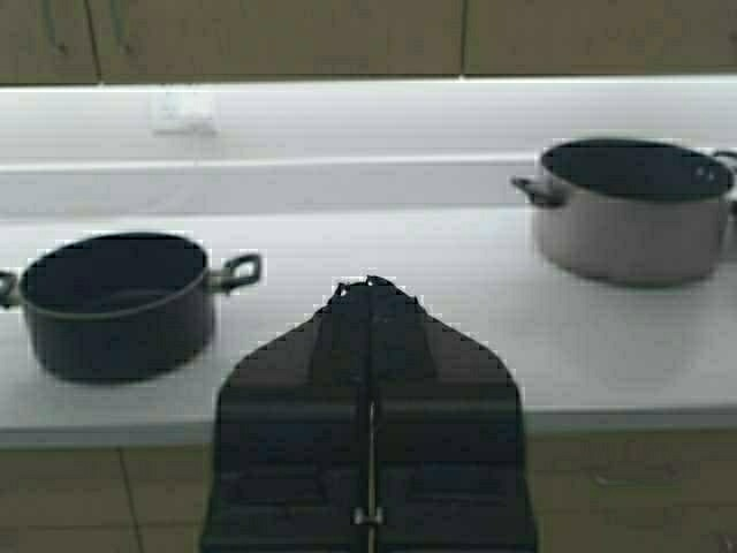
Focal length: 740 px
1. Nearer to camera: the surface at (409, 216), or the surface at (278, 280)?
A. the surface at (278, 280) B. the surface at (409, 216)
A
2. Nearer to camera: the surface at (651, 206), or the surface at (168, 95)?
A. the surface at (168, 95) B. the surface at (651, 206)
B
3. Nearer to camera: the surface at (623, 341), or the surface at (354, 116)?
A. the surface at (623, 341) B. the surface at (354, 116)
A
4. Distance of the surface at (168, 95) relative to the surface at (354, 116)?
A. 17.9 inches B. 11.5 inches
B
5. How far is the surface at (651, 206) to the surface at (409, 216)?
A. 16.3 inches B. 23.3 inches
A
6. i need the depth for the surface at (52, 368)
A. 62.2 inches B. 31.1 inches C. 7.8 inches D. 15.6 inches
B
